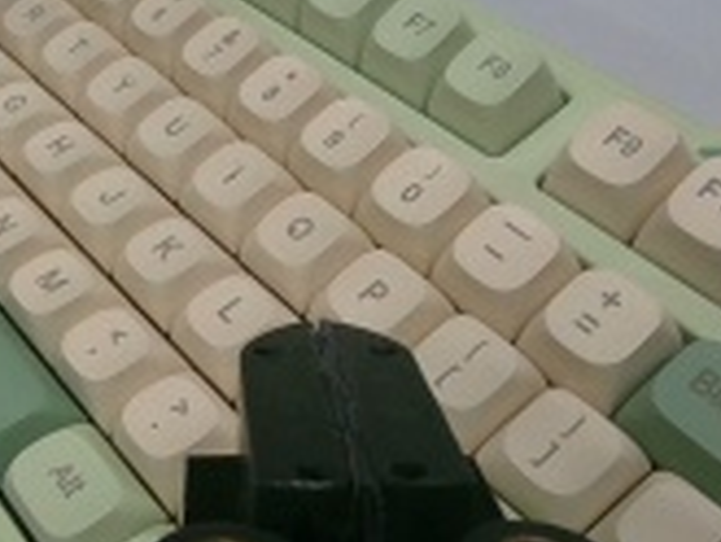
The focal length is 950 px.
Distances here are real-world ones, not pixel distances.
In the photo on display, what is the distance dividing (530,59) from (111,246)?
8.1 cm

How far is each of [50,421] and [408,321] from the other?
0.059m

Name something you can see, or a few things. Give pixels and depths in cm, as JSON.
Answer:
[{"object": "keys", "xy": [142, 80], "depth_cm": 19.1}]

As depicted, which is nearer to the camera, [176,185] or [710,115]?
[176,185]

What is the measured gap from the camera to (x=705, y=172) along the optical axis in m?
0.154

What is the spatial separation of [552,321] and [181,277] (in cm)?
6.1

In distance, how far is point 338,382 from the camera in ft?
0.293

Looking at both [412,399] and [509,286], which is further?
[509,286]

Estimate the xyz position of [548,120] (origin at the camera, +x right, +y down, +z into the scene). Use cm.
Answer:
(3.3, -2.7, 17.8)

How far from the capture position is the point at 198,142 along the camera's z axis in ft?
0.588

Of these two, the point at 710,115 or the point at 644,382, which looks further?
the point at 710,115

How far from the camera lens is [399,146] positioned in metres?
0.172

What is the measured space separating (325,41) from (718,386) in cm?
10.4

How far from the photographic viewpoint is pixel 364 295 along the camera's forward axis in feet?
0.503

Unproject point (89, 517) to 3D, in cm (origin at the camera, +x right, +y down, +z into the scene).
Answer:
(-4.0, 3.6, 13.3)

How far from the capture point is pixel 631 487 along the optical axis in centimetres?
13.2

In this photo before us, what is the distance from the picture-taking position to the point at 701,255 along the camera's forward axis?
0.491ft

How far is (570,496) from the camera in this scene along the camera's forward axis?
0.425 ft
